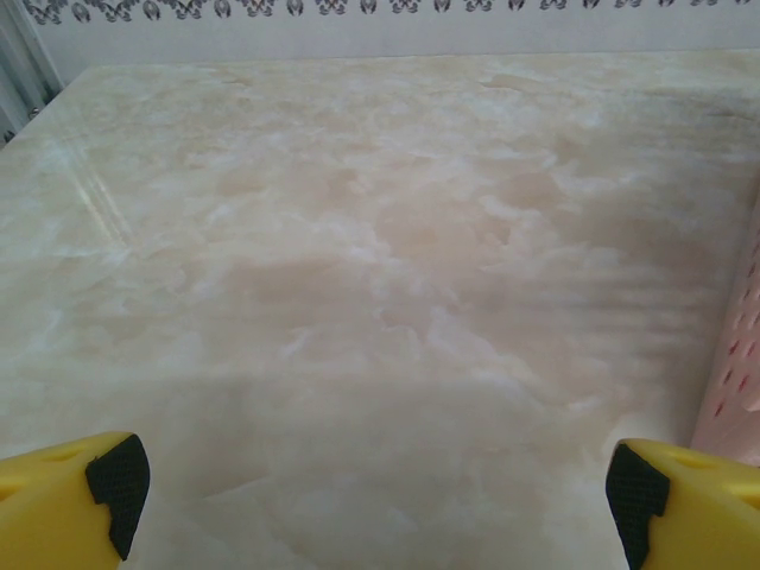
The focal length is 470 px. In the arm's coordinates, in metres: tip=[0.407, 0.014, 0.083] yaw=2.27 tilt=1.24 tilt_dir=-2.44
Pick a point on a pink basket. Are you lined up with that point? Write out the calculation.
Pink basket: at (727, 432)
Spot straight below the gripper: (376, 560)
Gap right in the image ≈ 0.108 m
Gap up in the image ≈ 0.028 m
Image right, in the arm's axes = (cos(yaw), sin(yaw)) = (cos(2.27), sin(2.27)) = (-0.644, 0.765)
Image up, in the arm's axes = (-sin(yaw), cos(yaw)) = (-0.765, -0.644)
Move = gap right × image right + gap up × image up = 0.108 × (-0.644, 0.765) + 0.028 × (-0.765, -0.644) = (-0.091, 0.065) m
New position = tip + move = (0.407, 0.014) + (-0.091, 0.065) = (0.316, 0.079) m
Distance to move = √((-0.091)² + 0.065²) = 0.112 m
Lined up (within 0.02 m)? 0.112 ≥ 0.02, so no
